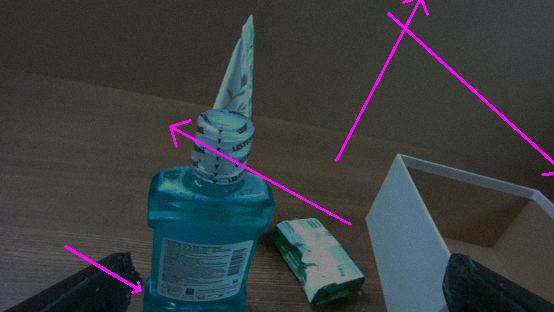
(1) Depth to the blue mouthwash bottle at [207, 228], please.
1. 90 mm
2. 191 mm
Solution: 2
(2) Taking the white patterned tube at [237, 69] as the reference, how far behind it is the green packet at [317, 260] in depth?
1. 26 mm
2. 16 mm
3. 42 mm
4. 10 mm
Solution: 3
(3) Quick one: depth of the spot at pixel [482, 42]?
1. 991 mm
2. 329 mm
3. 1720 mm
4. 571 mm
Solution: 4
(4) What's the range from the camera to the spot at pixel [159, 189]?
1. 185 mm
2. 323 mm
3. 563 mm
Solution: 1
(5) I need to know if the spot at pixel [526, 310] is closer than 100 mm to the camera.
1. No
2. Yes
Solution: 2
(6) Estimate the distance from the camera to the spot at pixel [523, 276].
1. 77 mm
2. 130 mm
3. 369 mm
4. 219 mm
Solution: 3
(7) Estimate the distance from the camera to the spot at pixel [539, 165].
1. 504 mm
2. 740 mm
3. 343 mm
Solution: 2
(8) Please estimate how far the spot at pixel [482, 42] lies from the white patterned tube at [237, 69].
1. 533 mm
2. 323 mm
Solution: 1
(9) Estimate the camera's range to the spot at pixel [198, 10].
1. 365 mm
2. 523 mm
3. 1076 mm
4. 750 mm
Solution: 2
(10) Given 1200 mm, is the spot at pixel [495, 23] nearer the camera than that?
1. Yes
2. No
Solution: 1
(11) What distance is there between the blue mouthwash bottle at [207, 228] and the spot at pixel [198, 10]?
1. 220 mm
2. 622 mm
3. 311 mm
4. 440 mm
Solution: 4
